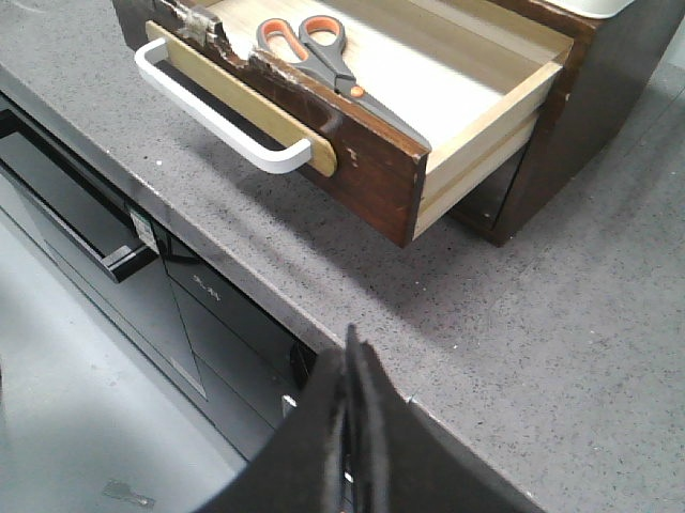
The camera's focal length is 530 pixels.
Which is further off, the surface at (59,373) or the surface at (225,266)? Reply in plain English.
It would be the surface at (59,373).
Which is the more distant of the surface at (308,367) and the surface at (647,402)? Reply in plain English.
The surface at (308,367) is more distant.
Please compute the straight-line distance between the surface at (308,367) and the surface at (647,402). Report lengths in cm. A rough figure will do. Reply in plain English.
Looks like 30 cm.
Please report the distance between the lens and the surface at (349,43). Report lengths in cm. A rough figure will do. Reply in plain English.
Looks like 46 cm.
Tell me the distance from the viewpoint to the surface at (224,281). Report lengths in cm. A rough figure will do. Reply in plain English.
Depth: 58 cm.
